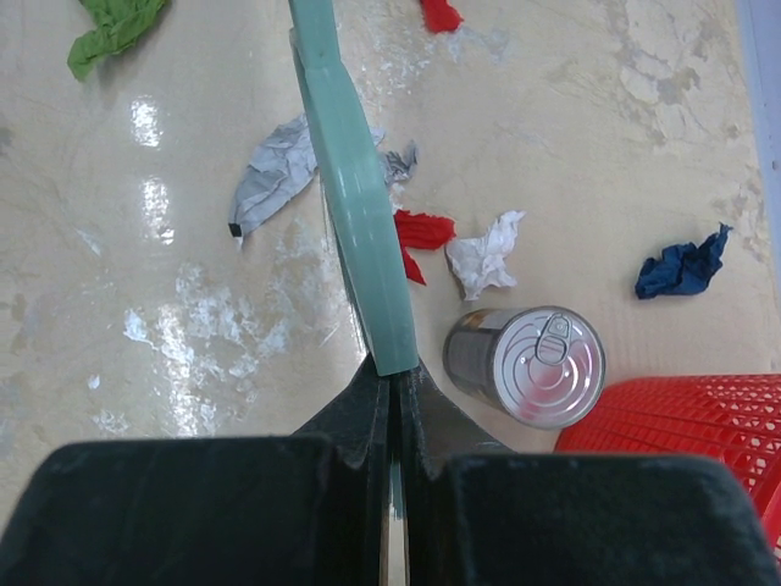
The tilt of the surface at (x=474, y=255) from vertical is 51 degrees.
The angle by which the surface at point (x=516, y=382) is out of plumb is 87 degrees.
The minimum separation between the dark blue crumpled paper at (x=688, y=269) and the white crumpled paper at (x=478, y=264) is 106 millimetres.
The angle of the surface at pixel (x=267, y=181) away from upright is 81 degrees.
